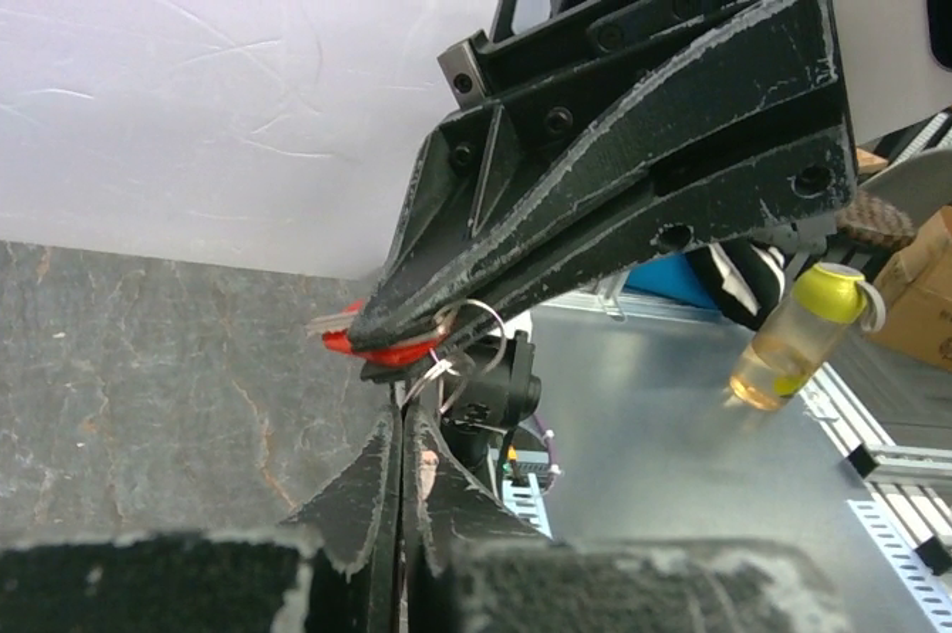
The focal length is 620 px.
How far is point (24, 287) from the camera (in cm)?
63.5
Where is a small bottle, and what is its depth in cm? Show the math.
Position in the image: (792, 341)
Edge pixels: (730, 388), (866, 281)
Size in the image = sqrt((866 - 730)**2 + (388 - 281)**2) = 173 px
Real size ~ 18.2 cm
Distance from the camera = focal length * real size / size in the image = 620 * 18.2 / 173 = 65.2 cm
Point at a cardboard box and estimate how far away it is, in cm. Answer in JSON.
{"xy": [944, 291], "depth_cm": 222.8}
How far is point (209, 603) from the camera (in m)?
0.031
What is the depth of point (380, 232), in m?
0.757
